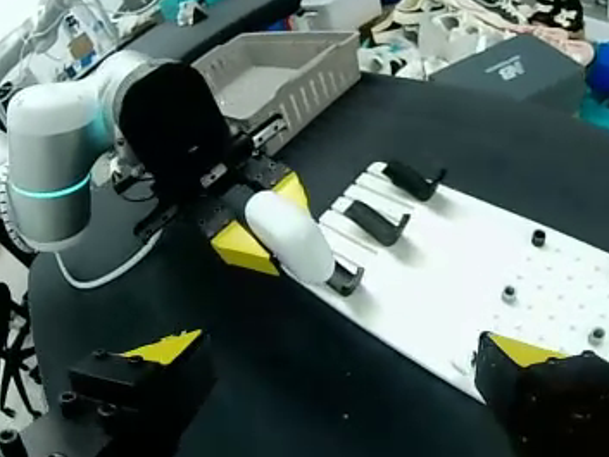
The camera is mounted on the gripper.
the point at (575, 288) distance from viewpoint (inches): 9
the point at (347, 259) depth (from camera) (inches): 13
the point at (131, 261) camera depth (inches): 18
distance camera to the point at (318, 413) (inches): 10
Distance (the point at (318, 413), the point at (575, 288)) (inches): 9
the point at (461, 173) depth value (inches): 14
farther one between the point at (269, 223) and the point at (459, 252): point at (459, 252)
